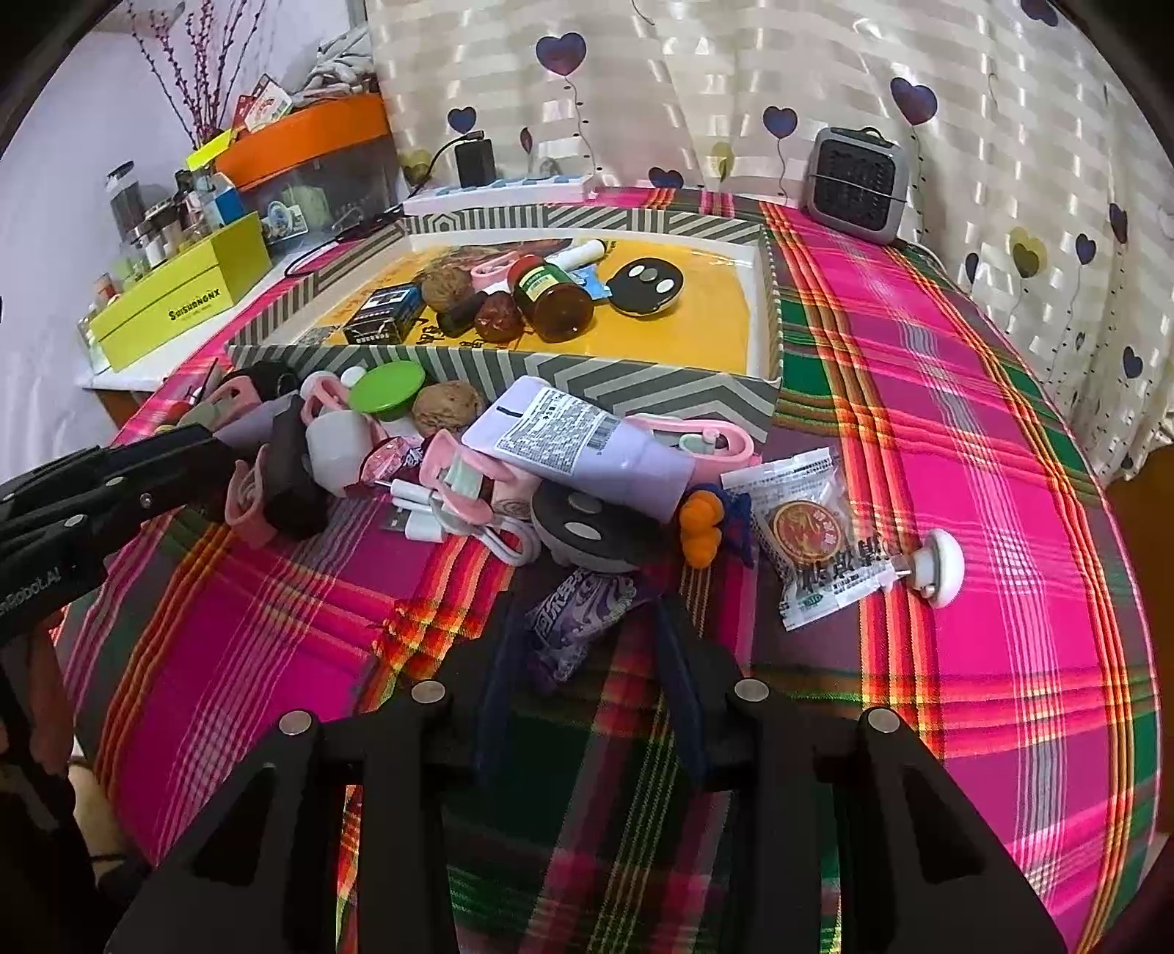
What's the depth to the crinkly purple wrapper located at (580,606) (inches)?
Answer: 4.7 in
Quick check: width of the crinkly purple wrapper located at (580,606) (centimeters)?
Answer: 1.7 cm
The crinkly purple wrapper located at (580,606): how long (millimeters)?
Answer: 36 mm
